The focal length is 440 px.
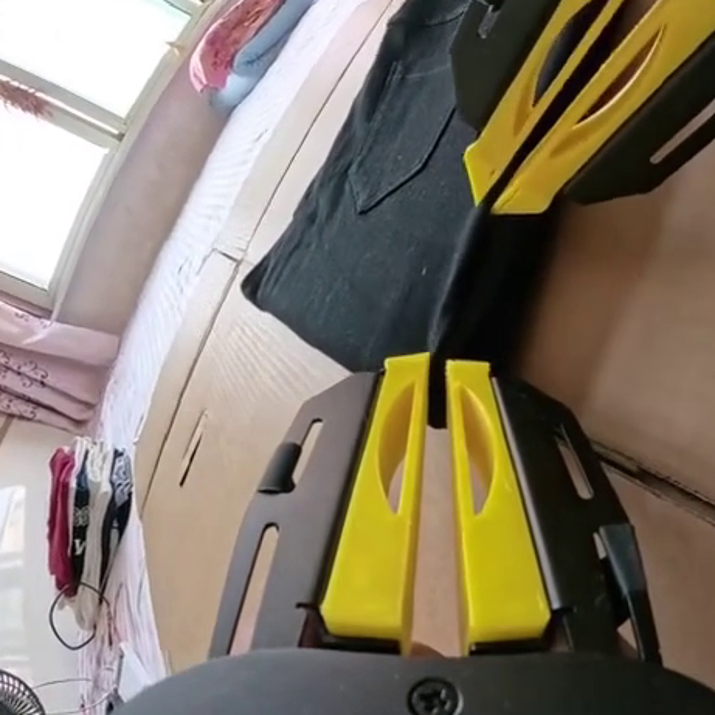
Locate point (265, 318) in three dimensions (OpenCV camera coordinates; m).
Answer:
(-0.137, -0.058, 0.646)

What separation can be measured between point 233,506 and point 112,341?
8.697 ft

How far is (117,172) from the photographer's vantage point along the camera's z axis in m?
2.585

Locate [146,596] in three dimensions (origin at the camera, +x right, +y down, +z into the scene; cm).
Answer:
(-45.7, 48.9, 78.7)

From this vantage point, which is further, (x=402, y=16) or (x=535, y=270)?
(x=402, y=16)

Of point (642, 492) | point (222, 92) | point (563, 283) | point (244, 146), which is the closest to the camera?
point (642, 492)

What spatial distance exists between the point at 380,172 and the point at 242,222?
674 millimetres

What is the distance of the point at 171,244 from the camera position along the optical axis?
2.346 metres

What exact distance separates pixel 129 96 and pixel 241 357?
3101mm

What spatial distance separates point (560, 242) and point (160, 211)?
119.16 inches

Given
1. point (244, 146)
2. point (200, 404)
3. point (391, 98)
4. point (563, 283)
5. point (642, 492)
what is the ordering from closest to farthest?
point (642, 492) → point (563, 283) → point (391, 98) → point (200, 404) → point (244, 146)

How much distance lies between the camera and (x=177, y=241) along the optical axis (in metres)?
2.118

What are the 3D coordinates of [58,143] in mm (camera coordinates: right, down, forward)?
(-2180, -1492, 2534)

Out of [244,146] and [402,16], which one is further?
[244,146]

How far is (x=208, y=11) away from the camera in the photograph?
2.473m

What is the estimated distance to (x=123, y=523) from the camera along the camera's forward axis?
1.194m

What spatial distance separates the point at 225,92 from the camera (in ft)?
7.540

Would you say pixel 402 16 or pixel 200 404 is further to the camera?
pixel 200 404

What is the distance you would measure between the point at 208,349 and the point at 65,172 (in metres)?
2.839

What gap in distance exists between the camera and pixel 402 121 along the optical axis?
389 mm

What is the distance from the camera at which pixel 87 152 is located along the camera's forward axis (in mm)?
2636

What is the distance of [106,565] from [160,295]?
1.197m

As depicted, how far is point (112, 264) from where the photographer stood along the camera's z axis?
272.4cm
